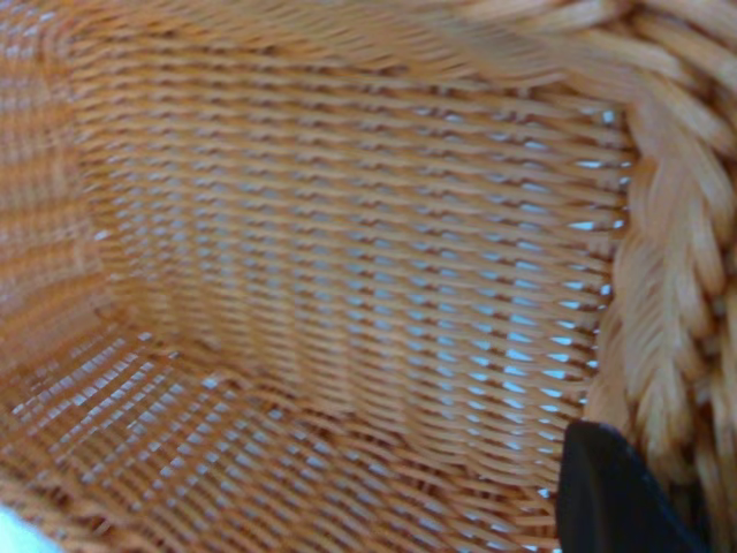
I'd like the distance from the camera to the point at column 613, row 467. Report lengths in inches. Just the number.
4.2
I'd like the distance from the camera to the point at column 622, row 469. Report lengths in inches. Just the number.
4.1
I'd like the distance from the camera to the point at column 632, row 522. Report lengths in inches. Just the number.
3.6
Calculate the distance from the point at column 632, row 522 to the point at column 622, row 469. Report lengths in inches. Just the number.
0.5
